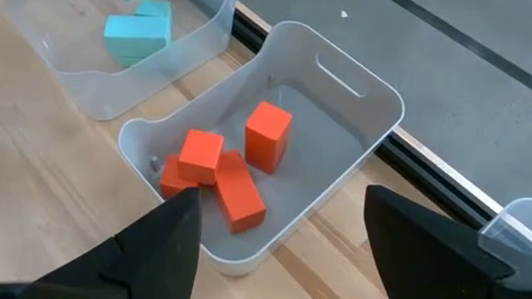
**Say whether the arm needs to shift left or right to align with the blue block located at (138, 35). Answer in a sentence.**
Measured against the claw, the blue block located at (138, 35) lies left.

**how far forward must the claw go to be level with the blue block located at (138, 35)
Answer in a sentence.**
Along the gripper's pointing direction, the blue block located at (138, 35) lies ahead of the fingertips by 304 mm.

